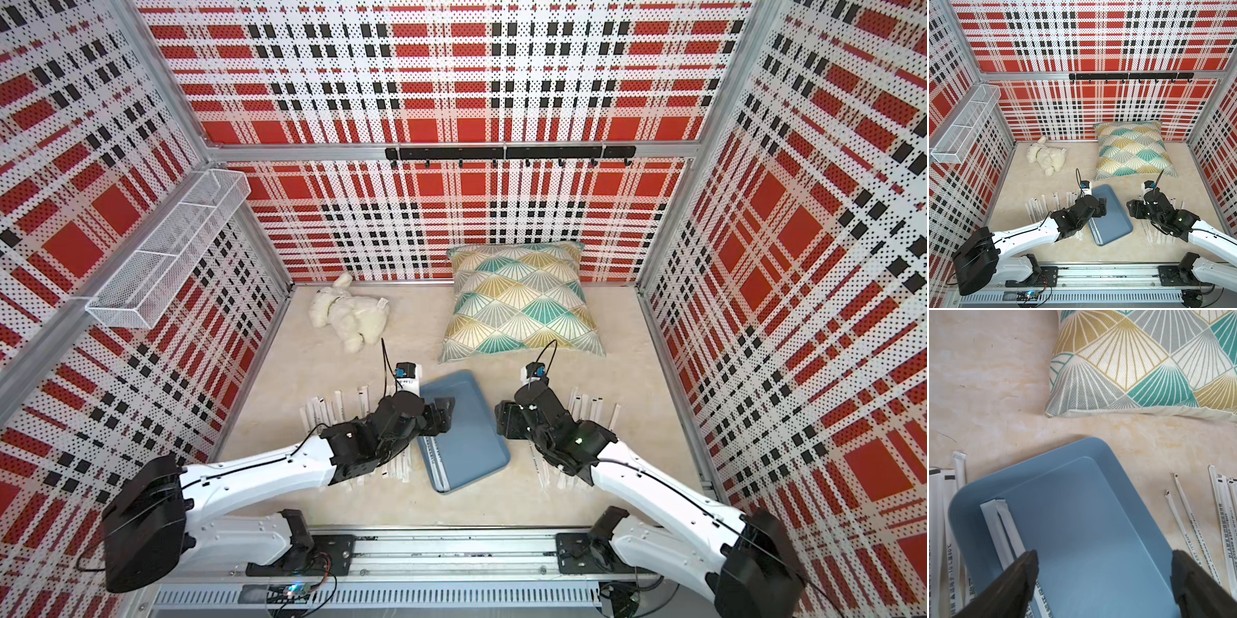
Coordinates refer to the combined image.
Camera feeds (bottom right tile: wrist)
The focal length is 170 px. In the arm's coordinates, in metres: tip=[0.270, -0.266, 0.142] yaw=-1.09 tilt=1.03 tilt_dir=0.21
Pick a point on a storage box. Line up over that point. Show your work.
Storage box: pixel (1080, 518)
Spot straight below the gripper: (1058, 562)
Gap right in the picture: about 0.023 m
Gap up in the picture: about 0.048 m
Picture right, in the arm's axes = (cos(yaw), sin(yaw)) = (cos(-1.09), sin(-1.09)) = (0.462, -0.887)
Picture up, in the arm's axes = (-sin(yaw), cos(yaw)) = (0.887, 0.462)
Move = gap right * picture right + gap up * picture up = 0.023 * (0.462, -0.887) + 0.048 * (0.887, 0.462) = (0.053, 0.002) m
Target = tip + move = (0.270, -0.266) + (0.053, 0.002) = (0.323, -0.264) m
Length of the move = sqrt(0.053^2 + 0.002^2) = 0.053 m
Already lined up (within 0.02 m)? 0.053 >= 0.02, so no
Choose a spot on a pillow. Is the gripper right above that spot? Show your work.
Pillow: pixel (1160, 363)
Spot straight below the gripper: (1058, 562)
Gap right in the picture: about 0.079 m
Gap up in the picture: about 0.205 m
Picture right, in the arm's axes = (cos(yaw), sin(yaw)) = (cos(-1.09), sin(-1.09)) = (0.462, -0.887)
Picture up, in the arm's axes = (-sin(yaw), cos(yaw)) = (0.887, 0.462)
Move = gap right * picture right + gap up * picture up = 0.079 * (0.462, -0.887) + 0.205 * (0.887, 0.462) = (0.218, 0.025) m
Target = tip + move = (0.270, -0.266) + (0.218, 0.025) = (0.488, -0.241) m
Length of the move = sqrt(0.218^2 + 0.025^2) = 0.219 m
Lined up (within 0.02 m)? 0.219 >= 0.02, so no
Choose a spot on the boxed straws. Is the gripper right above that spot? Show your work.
Boxed straws: pixel (999, 531)
Spot straight below the gripper: (1058, 562)
Gap right in the picture: about -0.067 m
Gap up in the picture: about 0.028 m
Picture right, in the arm's axes = (cos(yaw), sin(yaw)) = (cos(-1.09), sin(-1.09)) = (0.462, -0.887)
Picture up, in the arm's axes = (-sin(yaw), cos(yaw)) = (0.887, 0.462)
Move = gap right * picture right + gap up * picture up = -0.067 * (0.462, -0.887) + 0.028 * (0.887, 0.462) = (-0.006, 0.072) m
Target = tip + move = (0.270, -0.266) + (-0.006, 0.072) = (0.264, -0.194) m
Length of the move = sqrt((-0.006)^2 + 0.072^2) = 0.072 m
Lined up (within 0.02 m)? 0.072 >= 0.02, so no
